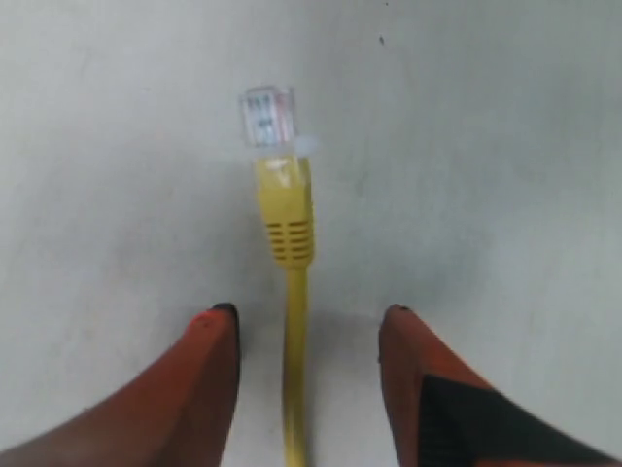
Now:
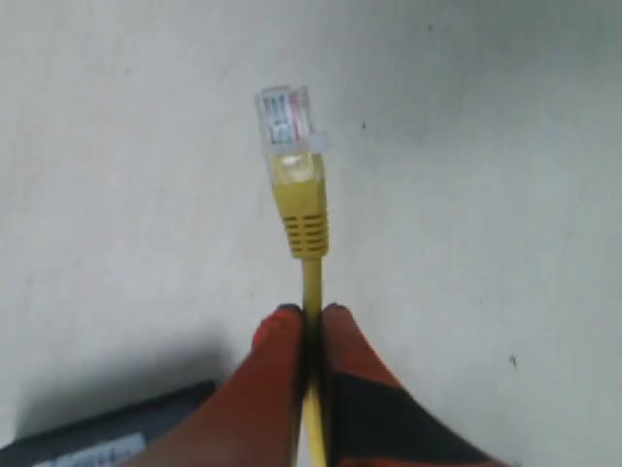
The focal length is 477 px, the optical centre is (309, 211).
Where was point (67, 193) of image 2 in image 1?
out of view
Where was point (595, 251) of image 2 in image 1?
[564, 343]
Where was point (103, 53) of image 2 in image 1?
out of view
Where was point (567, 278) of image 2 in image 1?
[532, 377]
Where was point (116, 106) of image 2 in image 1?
out of view
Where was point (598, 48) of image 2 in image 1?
[571, 97]
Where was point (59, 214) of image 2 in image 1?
out of view
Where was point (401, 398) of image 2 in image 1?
on the gripper
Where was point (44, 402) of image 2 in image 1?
out of view
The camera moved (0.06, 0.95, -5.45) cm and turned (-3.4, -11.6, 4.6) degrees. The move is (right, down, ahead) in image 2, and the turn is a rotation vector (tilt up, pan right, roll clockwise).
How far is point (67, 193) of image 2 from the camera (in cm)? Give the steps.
Same point in image 1: out of view, so can't triangulate
Depth: about 20.4 cm
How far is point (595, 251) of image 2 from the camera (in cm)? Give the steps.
Same point in image 1: (564, 343)
Lens distortion: small
Corrected for the turn = (564, 343) rotated by (3.4, 11.6, -4.6) degrees = (711, 302)
Shift in x = 711 - 595 = 116 px
Pixels from centre = 711 - 309 = 402 px
Depth = (focal length * move right - pixels from centre * move ahead) / shift = (477 * 0.06 - 402 * (-5.45)) / 116 = (28.62 - (-2190.9)) / 116 = 2219.52 / 116 = 19.1 cm
